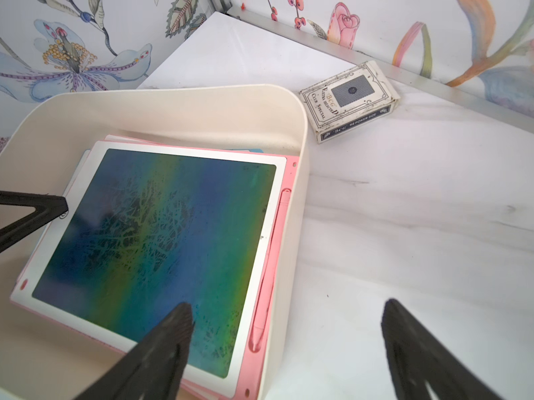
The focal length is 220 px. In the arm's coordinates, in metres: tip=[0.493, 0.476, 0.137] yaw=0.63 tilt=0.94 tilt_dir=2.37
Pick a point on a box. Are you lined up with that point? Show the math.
Box: at (61, 131)
Going straight down, the gripper lands at: (315, 315)
Gap right in the picture ≈ -0.310 m
Gap up in the picture ≈ 0.195 m
Picture right, in the arm's axes = (cos(yaw), sin(yaw)) = (cos(0.63), sin(0.63)) = (0.808, 0.589)
Picture up, in the arm's axes = (-sin(yaw), cos(yaw)) = (-0.589, 0.808)
Move = gap right × picture right + gap up × picture up = -0.310 × (0.808, 0.589) + 0.195 × (-0.589, 0.808) = (-0.365, -0.025) m
New position = tip + move = (0.493, 0.476) + (-0.365, -0.025) = (0.128, 0.451) m
Distance to move = √((-0.365)² + (-0.025)²) = 0.366 m
Lined up (within 0.02 m)? 0.366 ≥ 0.02, so no
